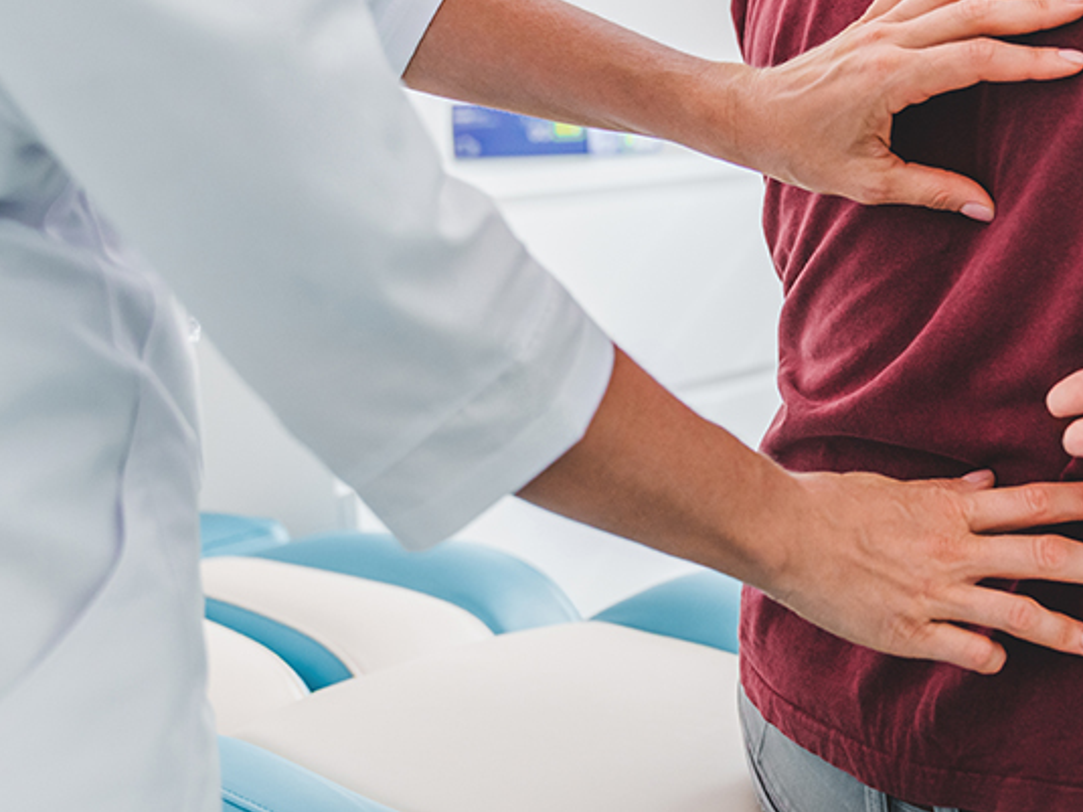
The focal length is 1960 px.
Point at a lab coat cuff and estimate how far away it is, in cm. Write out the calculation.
Pixel: (509, 462)
Edge pixels: (389, 531), (610, 339)
Apparent span = sqrt((610 - 389)^2 + (531 - 339)^2) = 293 px
Physical span ≈ 12.3 cm
Depth = focal length * physical span / apparent span = 1960 * 12.3 / 293 = 82.3 cm
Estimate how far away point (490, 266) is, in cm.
82.5
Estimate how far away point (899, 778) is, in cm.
101.8
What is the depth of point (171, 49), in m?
0.742
